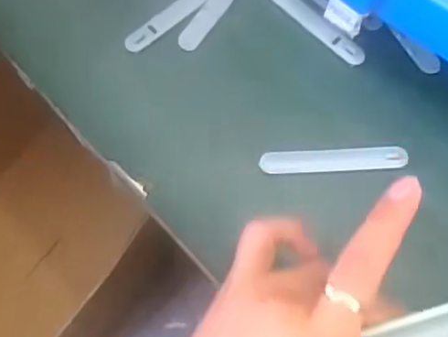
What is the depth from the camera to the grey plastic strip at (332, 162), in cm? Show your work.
Opposite edges: (258, 165), (408, 157)
Real span across the view ≈ 9.7 cm
Apparent span = √((408 − 258)² + (165 − 157)²) = 150 px
Focal length ≈ 590 px
Distance from the camera = focal length × real span / apparent span = 590 × 9.7 / 150 = 38.2 cm
